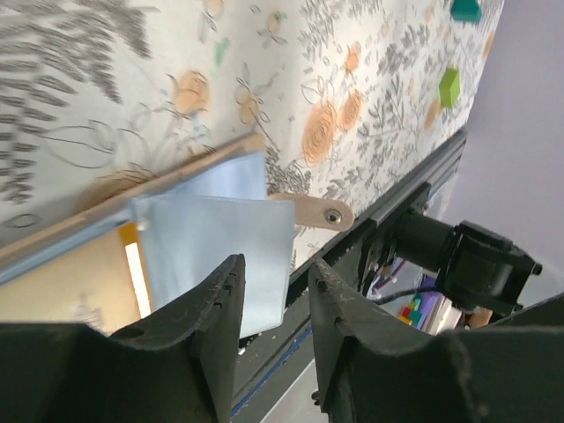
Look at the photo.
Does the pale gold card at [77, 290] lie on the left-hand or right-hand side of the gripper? It's left for the pale gold card at [77, 290].
